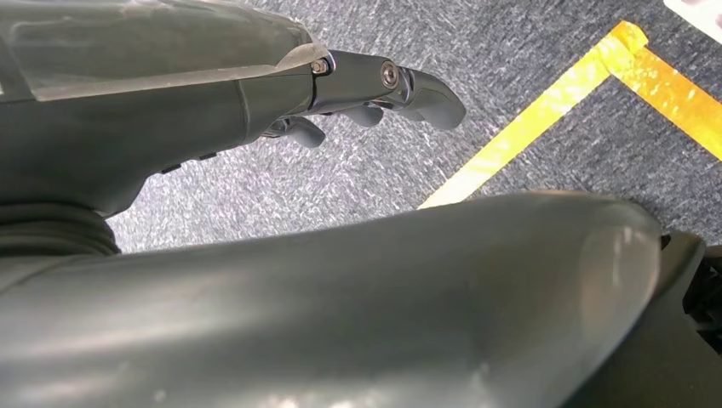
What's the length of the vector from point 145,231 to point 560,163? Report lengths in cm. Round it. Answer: 129 cm
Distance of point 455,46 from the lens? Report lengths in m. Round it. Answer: 0.58 m
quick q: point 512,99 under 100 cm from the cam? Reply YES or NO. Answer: YES
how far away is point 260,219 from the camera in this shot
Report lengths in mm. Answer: 911 mm
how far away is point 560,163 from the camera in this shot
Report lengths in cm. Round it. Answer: 52 cm
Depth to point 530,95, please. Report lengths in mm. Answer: 526 mm
